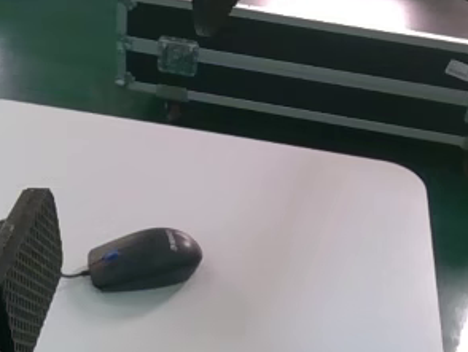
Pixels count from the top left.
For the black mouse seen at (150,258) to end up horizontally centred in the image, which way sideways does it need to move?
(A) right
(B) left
A
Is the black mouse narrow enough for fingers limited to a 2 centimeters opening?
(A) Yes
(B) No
B
